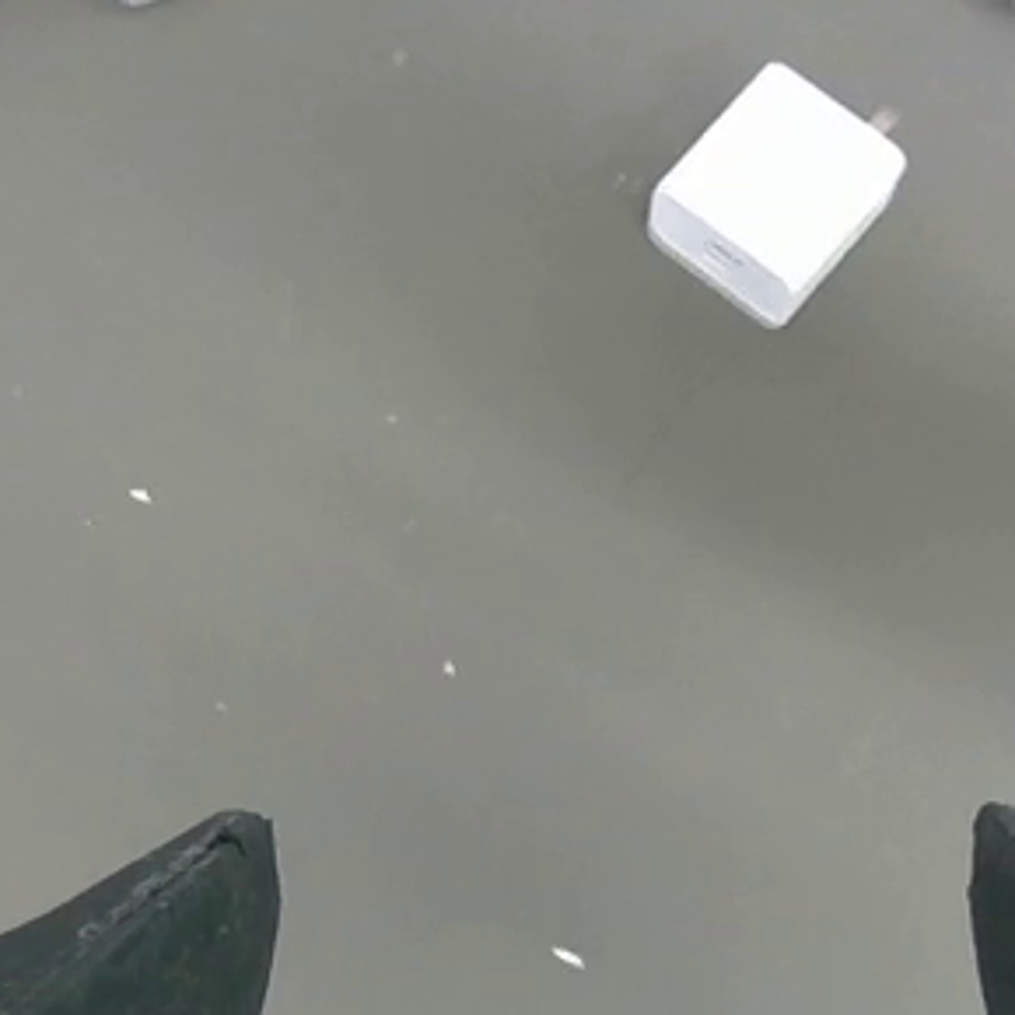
Q1. Is the cube charger too wide for a parallel gripper with a 5 centimeters stroke? True or false?
A1. true

Q2. Holding the camera still, in which sideways direction must the cube charger be moved to be centred in the image?
A2. left

